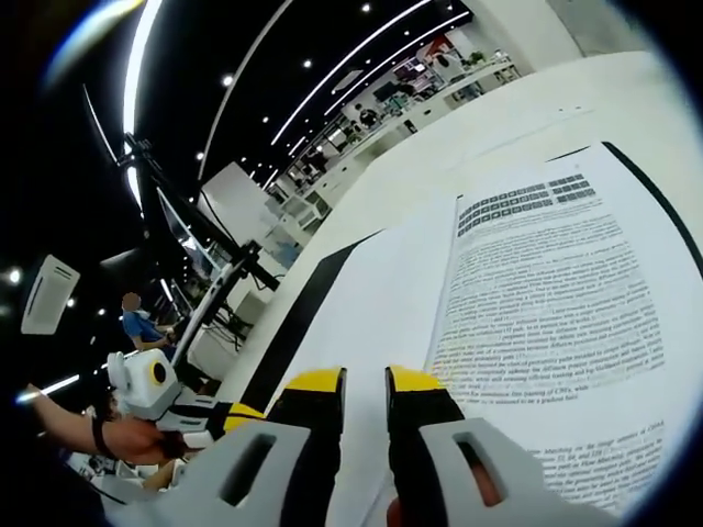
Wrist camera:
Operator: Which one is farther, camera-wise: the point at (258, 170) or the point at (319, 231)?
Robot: Probably the point at (258, 170).
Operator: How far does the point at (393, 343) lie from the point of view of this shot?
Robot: Depth: 161 millimetres.
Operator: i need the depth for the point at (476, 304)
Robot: Roughly 129 millimetres from the viewpoint.
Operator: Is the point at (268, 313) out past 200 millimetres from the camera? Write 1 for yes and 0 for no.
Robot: 1
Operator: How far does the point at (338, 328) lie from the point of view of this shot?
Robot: I'd estimate 230 millimetres.
